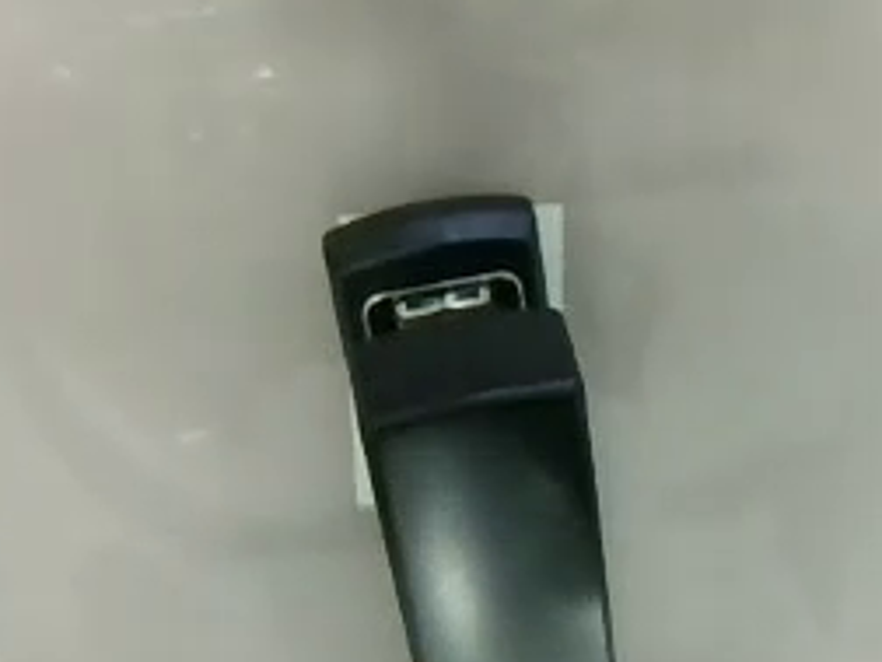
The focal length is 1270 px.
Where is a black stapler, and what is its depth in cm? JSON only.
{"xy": [488, 593], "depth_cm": 17.0}
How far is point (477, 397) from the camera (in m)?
0.155
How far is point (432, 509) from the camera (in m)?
0.163
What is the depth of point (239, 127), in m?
0.179
